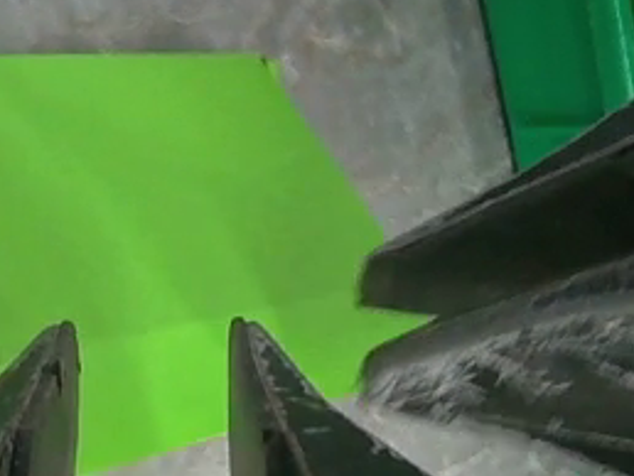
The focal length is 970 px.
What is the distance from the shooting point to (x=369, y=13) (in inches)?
13.75

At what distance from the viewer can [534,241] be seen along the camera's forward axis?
20.0cm

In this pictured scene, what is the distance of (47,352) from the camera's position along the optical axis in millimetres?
125

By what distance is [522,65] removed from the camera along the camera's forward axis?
391 mm

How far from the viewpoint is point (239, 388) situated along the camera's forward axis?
0.124 m

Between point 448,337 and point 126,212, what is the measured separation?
77 millimetres

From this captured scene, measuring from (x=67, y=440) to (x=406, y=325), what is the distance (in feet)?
0.404

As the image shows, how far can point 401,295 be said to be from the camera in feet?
0.679

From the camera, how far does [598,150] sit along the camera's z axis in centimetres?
19.0

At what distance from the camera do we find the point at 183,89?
24.9 cm

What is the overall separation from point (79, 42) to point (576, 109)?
20.0 centimetres

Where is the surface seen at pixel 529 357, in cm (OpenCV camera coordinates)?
(3.6, 2.0, 17.3)

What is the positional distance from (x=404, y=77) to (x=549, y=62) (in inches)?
2.26

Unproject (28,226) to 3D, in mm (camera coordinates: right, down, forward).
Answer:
(-59, -2, 192)

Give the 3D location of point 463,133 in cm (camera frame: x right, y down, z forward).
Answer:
(5.6, -4.1, 39.2)

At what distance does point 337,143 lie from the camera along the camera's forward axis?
1.120 ft

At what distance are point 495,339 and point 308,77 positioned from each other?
0.580ft
